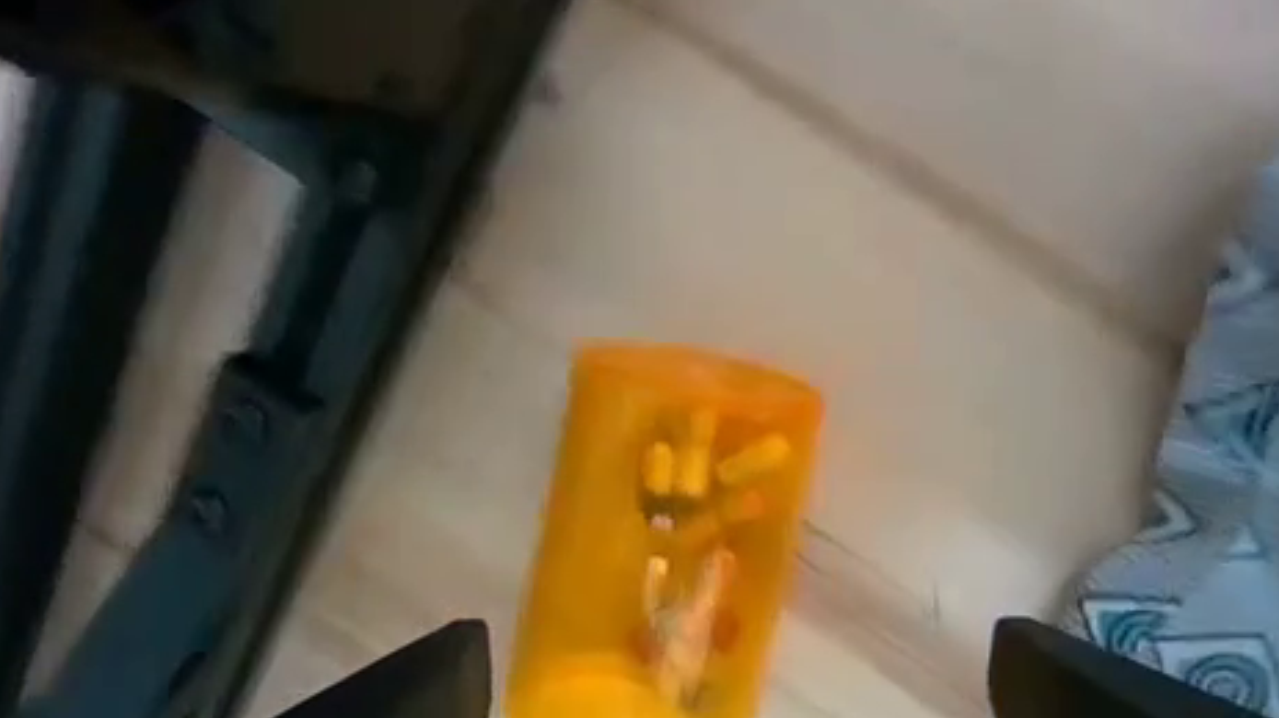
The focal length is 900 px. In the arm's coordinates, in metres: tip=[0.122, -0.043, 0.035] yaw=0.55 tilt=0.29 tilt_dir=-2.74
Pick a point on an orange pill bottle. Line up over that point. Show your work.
Orange pill bottle: pixel (650, 608)
Going straight down, the gripper lands at: (782, 564)
Gap right in the image ≈ -0.017 m
Gap up in the image ≈ -0.003 m
Image right, in the arm's axes = (cos(yaw), sin(yaw)) = (cos(0.55), sin(0.55)) = (0.853, 0.523)
Image up, in the arm's axes = (-sin(yaw), cos(yaw)) = (-0.523, 0.853)
Move = gap right × image right + gap up × image up = -0.017 × (0.853, 0.523) + (-0.003) × (-0.523, 0.853) = (-0.013, -0.011) m
Goal = tip + move = (0.122, -0.043) + (-0.013, -0.011) = (0.109, -0.054) m
Distance to move = √((-0.013)² + (-0.011)²) = 0.017 m
Lined up to begin with (within 0.02 m)? 0.017 < 0.02, so yes
